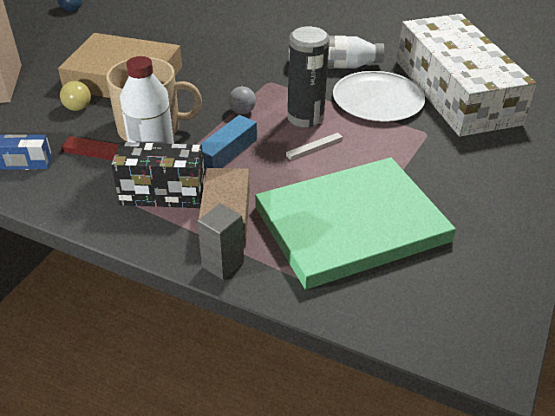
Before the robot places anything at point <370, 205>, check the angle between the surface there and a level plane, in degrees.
0 deg

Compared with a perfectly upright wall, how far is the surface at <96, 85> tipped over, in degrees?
0 deg

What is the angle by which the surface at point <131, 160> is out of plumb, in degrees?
88 deg

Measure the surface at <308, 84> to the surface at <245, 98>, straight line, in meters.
0.100 m

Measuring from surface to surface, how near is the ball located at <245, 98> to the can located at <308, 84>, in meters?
0.047 m

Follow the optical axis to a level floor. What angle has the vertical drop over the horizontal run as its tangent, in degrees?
42 deg

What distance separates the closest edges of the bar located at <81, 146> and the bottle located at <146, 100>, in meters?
0.005 m

